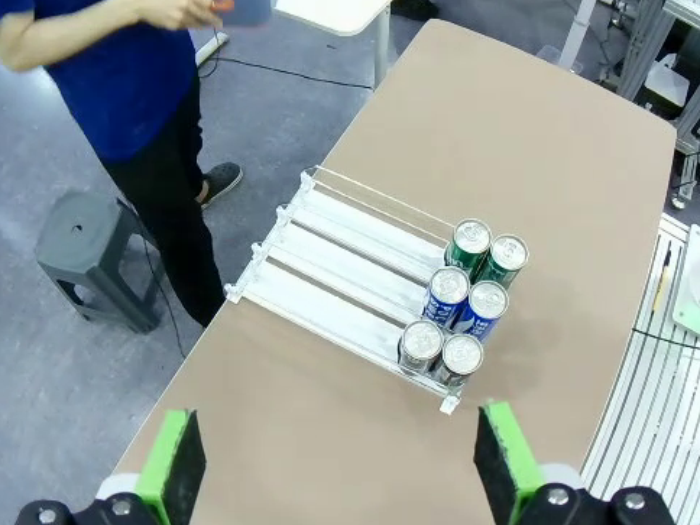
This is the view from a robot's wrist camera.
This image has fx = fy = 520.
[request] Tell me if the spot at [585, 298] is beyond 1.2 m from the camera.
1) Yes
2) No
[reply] 2) No
